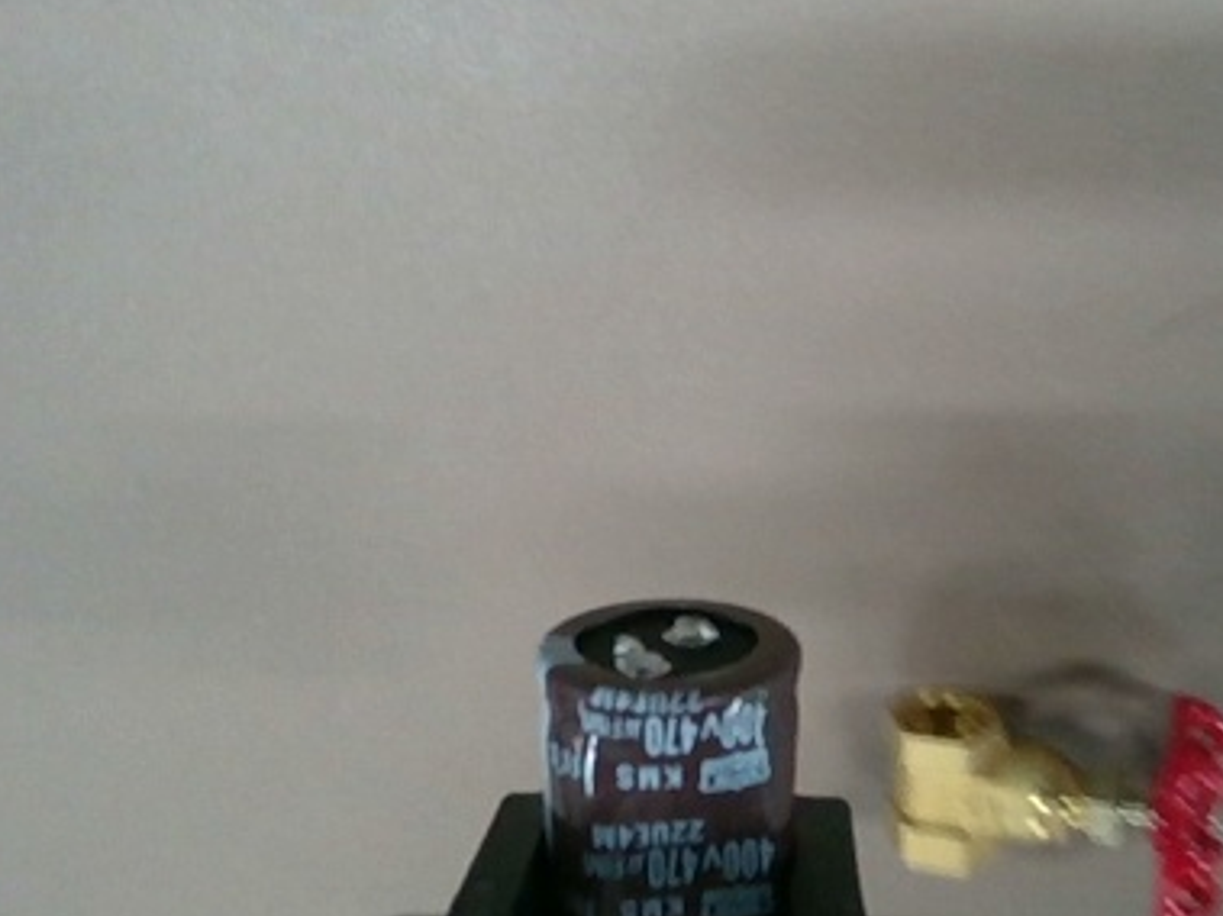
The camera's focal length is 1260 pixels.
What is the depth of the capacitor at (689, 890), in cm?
13.9
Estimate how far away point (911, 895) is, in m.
0.31
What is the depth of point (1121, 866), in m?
0.30
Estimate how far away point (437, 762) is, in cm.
31.0
